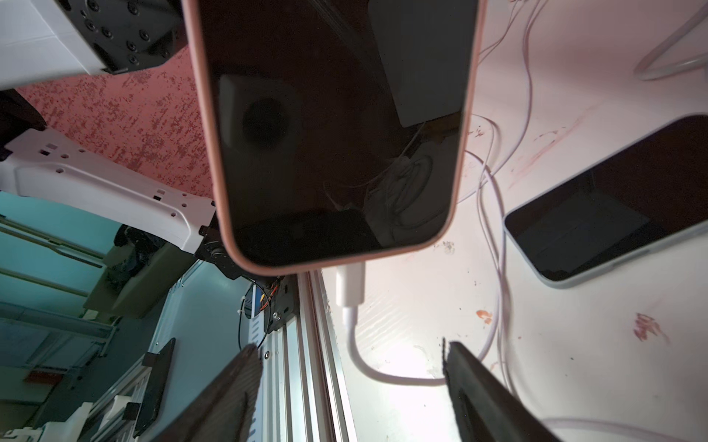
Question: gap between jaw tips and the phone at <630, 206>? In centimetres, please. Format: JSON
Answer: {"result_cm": 22.7}

